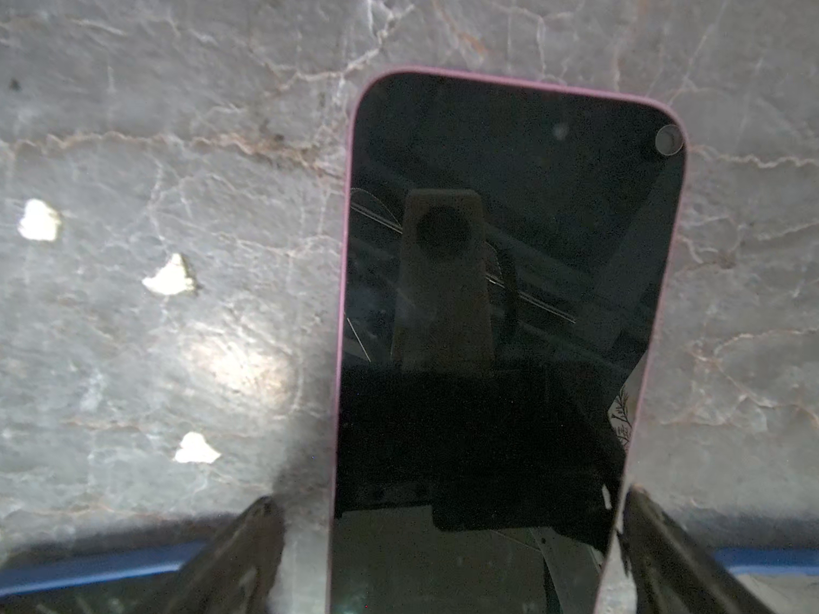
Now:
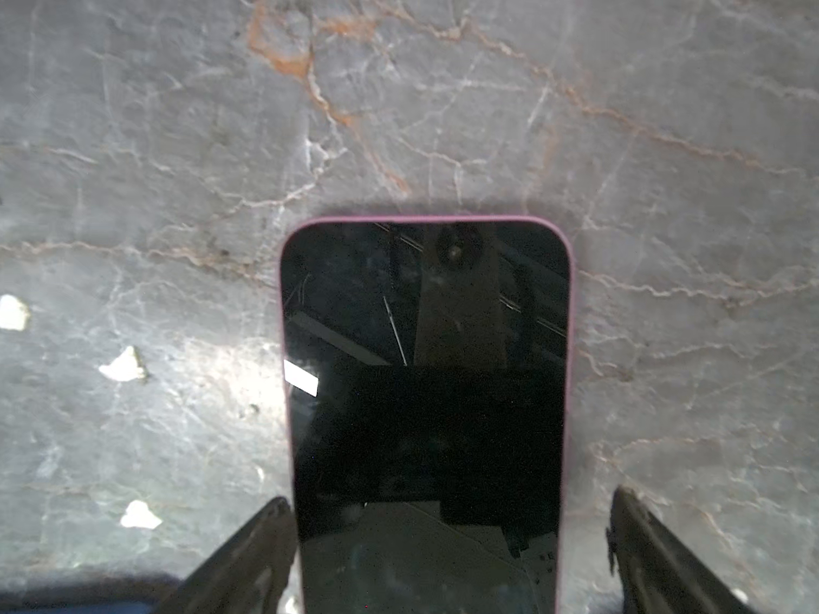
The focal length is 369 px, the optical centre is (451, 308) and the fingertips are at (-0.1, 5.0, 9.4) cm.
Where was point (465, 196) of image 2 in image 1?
[548, 57]
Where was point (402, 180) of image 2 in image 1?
[477, 41]
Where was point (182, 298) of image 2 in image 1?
[233, 194]
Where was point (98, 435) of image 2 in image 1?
[146, 359]
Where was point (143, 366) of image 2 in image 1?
[192, 276]
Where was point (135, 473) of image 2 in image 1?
[188, 400]
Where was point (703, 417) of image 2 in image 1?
[811, 305]
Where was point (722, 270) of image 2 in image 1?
out of view
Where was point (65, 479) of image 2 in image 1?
[112, 411]
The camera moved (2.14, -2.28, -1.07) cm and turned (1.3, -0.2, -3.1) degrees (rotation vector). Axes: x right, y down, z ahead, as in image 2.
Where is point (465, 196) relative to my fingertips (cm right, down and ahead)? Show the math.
In image 1: (548, 57)
Lens distortion: small
With the camera's turn undone = (548, 57) rotated by (-1.3, 0.2, 3.1) degrees = (561, 74)
Parallax in y = 74 - 196 = -122 px
Pixels from centre = 74 - 308 = -234 px
Depth = (focal length × move down - pixels from centre × move ahead) / parallax = (369 × (-2.28) - (-234) × (-1.07)) / (-122) = (-841.32 - 250.38) / (-122) = -1091.7 / (-122) = 8.9 cm
Right of the camera = (x - centre x) × depth / focal length = (465 - 451) × 8.9 / 369 = 0.3 cm
Down from the camera = (y - centre y) × depth / focal length = (196 - 308) × 8.9 / 369 = -2.7 cm
Offset = (right, down, depth) - fingertips = (0.3, -2.7, 8.9) - (-0.1, 5.0, 9.4) = (0.4, -7.7, -0.5) cm
If I closed now, would that point be between the fingertips? no
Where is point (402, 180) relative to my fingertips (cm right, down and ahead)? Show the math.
In image 1: (477, 41)
Lens distortion: small
With the camera's turn undone = (477, 41) rotated by (-1.3, 0.2, 3.1) degrees = (492, 55)
Parallax in y = 55 - 180 = -125 px
Pixels from centre = 55 - 308 = -253 px
Depth = (focal length × move down - pixels from centre × move ahead) / parallax = (369 × (-2.28) - (-253) × (-1.07)) / (-125) = (-841.32 - 270.71) / (-125) = -1112.03 / (-125) = 8.9 cm
Right of the camera ≈ -1.2 cm
Down from the camera ≈ -2.9 cm
Offset = (right, down, depth) - fingertips = (-1.2, -2.9, 8.9) - (-0.1, 5.0, 9.4) = (-1.1, -7.9, -0.5) cm
If I closed now, would that point be between the fingertips? no
